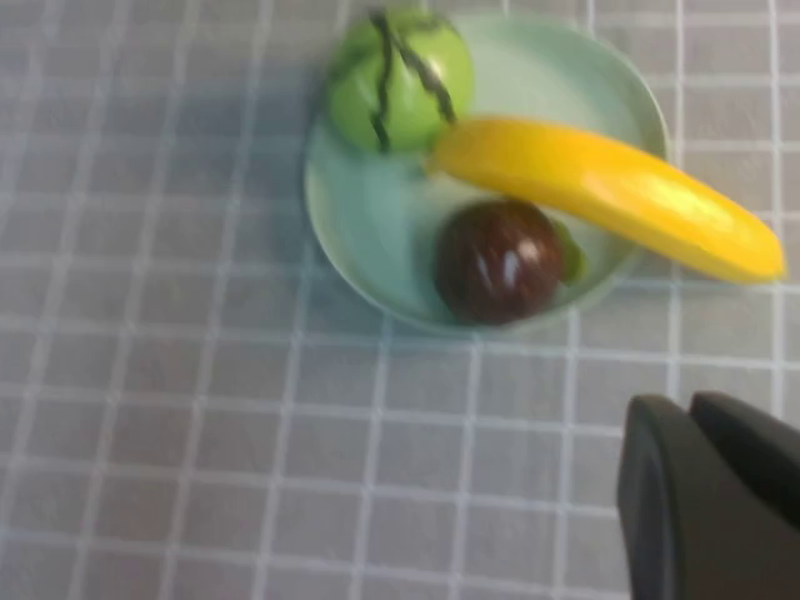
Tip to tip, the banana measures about 0.165 metres.
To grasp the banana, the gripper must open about 0.037 metres.
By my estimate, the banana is 0.332 metres from the camera.
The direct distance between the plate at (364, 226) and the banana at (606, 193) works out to 0.138 metres.
